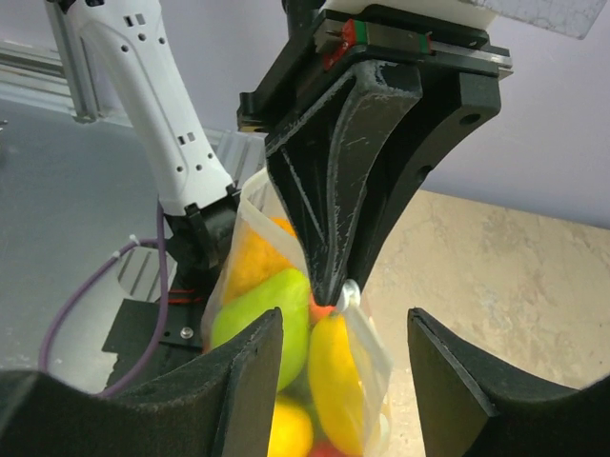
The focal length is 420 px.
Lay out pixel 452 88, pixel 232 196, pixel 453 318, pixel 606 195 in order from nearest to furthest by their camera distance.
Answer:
pixel 452 88, pixel 232 196, pixel 453 318, pixel 606 195

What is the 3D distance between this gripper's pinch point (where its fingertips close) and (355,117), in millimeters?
65

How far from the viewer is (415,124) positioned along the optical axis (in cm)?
15.0

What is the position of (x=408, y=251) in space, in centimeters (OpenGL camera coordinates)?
(16.3, -3.7, -63.8)

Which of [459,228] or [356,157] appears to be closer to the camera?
[356,157]

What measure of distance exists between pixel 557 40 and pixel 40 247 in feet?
2.431

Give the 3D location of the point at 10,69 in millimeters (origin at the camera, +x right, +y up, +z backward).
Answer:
(-484, 265, -742)

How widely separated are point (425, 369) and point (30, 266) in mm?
551

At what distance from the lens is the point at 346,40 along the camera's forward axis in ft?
0.407

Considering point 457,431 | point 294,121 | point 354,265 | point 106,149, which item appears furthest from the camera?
point 106,149

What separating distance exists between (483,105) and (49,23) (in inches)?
30.70

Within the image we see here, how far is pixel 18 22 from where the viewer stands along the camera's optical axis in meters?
0.711

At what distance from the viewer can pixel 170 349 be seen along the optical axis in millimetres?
479

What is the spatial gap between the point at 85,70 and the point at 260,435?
70.1cm

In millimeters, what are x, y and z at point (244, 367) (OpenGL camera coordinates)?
(-12, -29, -88)

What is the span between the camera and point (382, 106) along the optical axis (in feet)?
0.422

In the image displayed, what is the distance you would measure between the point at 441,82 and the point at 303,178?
74 mm

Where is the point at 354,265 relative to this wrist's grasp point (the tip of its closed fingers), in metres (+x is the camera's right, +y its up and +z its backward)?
(0.009, 0.011, -0.048)

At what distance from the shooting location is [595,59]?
56.1 centimetres

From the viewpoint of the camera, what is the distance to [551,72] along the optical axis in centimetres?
58.5

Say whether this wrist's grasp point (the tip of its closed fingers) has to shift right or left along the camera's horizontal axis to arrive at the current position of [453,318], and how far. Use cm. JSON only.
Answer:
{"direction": "right", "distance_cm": 19.7}

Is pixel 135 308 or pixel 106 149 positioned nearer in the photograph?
pixel 135 308

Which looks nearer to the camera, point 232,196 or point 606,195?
point 232,196

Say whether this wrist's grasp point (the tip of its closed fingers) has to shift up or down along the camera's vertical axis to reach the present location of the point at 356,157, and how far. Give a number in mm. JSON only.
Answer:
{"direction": "up", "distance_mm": 54}

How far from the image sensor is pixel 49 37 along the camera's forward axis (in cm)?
71.4

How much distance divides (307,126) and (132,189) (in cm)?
52.0

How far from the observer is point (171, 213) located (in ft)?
1.420
